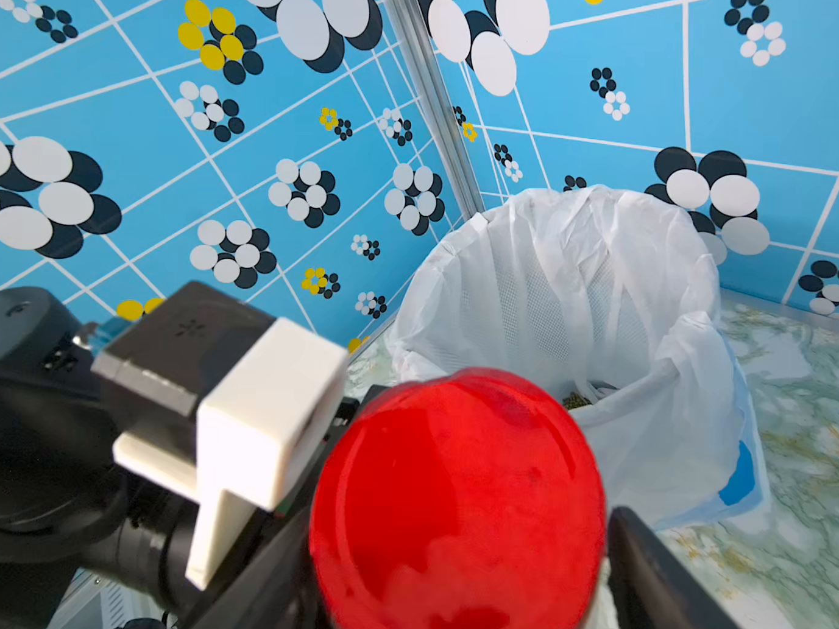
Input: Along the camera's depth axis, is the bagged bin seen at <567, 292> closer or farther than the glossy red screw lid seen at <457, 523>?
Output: Farther.
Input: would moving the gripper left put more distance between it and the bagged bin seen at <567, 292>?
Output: Yes.
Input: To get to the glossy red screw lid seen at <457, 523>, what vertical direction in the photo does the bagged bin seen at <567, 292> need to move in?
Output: Down.
